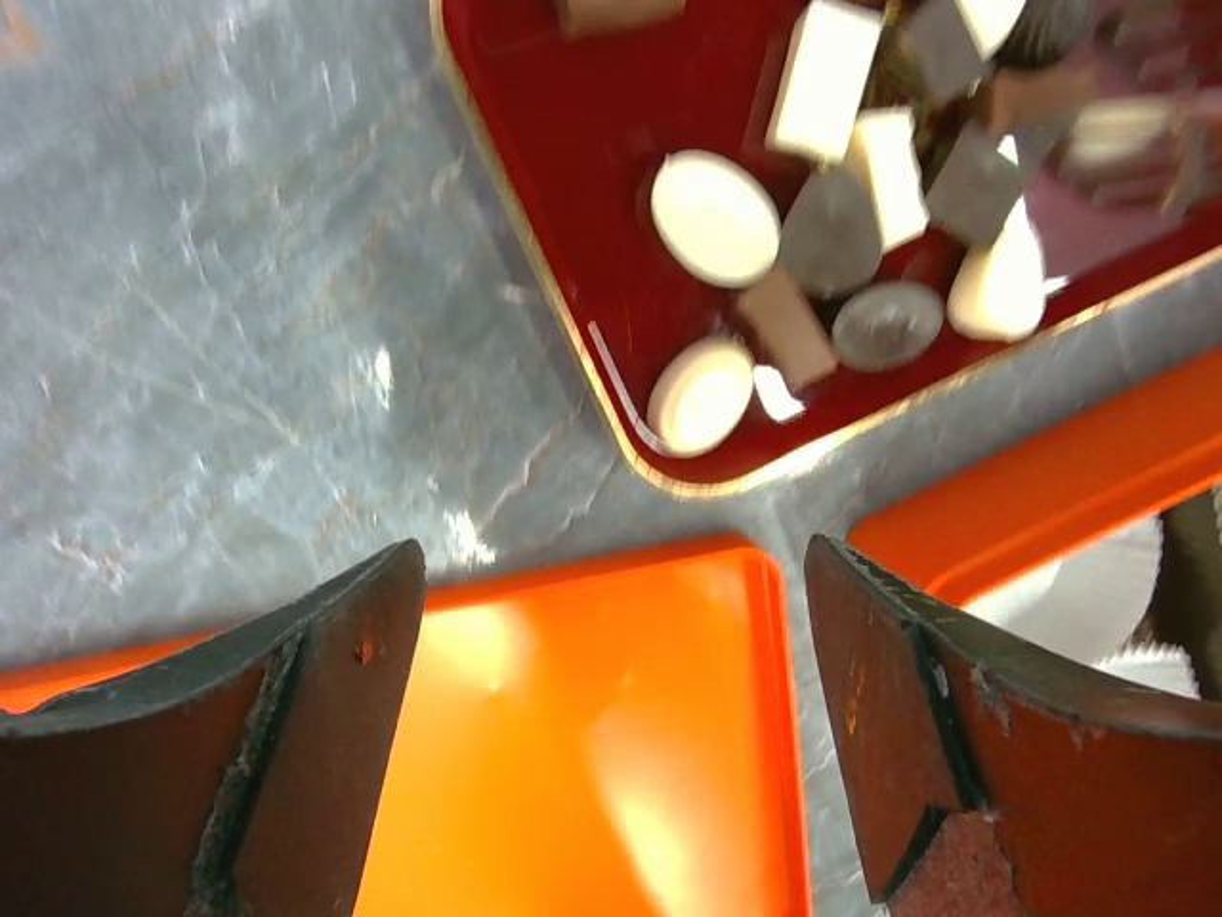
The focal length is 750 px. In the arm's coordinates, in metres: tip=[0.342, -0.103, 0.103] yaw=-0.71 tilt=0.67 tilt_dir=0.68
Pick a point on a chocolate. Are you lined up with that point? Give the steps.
Chocolate: at (715, 216)
Going straight down, the gripper lands at: (575, 455)
Offset right in the picture ≈ 0.038 m
Offset up in the picture ≈ 0.071 m
Picture right, in the arm's axes = (cos(yaw), sin(yaw)) = (cos(-0.71), sin(-0.71)) = (0.758, -0.652)
Picture up, in the arm's axes = (-sin(yaw), cos(yaw)) = (0.652, 0.758)
Move = offset right × picture right + offset up × picture up = 0.038 × (0.758, -0.652) + 0.071 × (0.652, 0.758) = (0.075, 0.029) m
Goal = tip + move = (0.342, -0.103) + (0.075, 0.029) = (0.417, -0.074) m
Distance to move = √(0.075² + 0.029²) = 0.080 m
Lined up (within 0.02 m)? 0.080 ≥ 0.02, so no
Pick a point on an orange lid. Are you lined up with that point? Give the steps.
Orange lid: at (573, 746)
Going straight down, the gripper lands at: (575, 455)
Offset right in the picture ≈ -0.003 m
Offset up in the picture ≈ -0.107 m
Picture right, in the arm's axes = (cos(yaw), sin(yaw)) = (cos(-0.71), sin(-0.71)) = (0.758, -0.652)
Picture up, in the arm's axes = (-sin(yaw), cos(yaw)) = (0.652, 0.758)
Move = offset right × picture right + offset up × picture up = -0.003 × (0.758, -0.652) + (-0.107) × (0.652, 0.758) = (-0.072, -0.079) m
Goal = tip + move = (0.342, -0.103) + (-0.072, -0.079) = (0.270, -0.182) m
Distance to move = √((-0.072)² + (-0.079)²) = 0.107 m
Lined up (within 0.02 m)? 0.107 ≥ 0.02, so no
